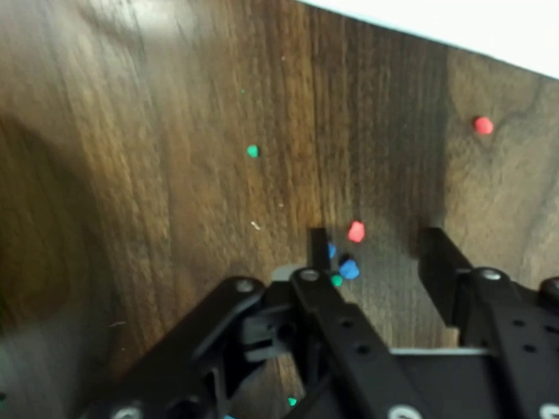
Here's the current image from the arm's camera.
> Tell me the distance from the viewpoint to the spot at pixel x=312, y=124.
156 millimetres.
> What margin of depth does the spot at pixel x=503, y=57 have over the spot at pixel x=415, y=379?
57 millimetres.
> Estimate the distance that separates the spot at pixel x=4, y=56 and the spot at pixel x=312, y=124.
109 millimetres.
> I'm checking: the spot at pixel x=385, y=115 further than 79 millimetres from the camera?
Yes.
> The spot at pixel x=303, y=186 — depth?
165 millimetres.
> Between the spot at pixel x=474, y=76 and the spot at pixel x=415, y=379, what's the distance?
109 millimetres.
